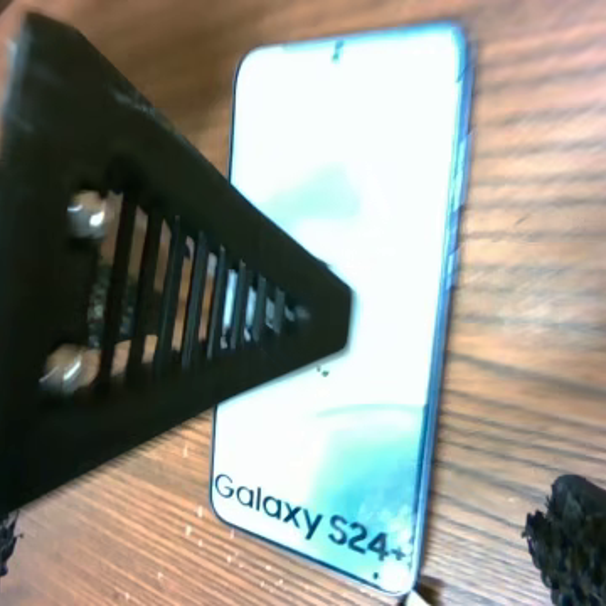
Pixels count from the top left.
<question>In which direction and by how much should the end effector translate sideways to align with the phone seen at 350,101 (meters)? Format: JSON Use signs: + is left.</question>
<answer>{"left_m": -0.019}</answer>
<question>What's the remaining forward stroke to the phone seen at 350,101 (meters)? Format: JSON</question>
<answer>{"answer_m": 0.103}</answer>
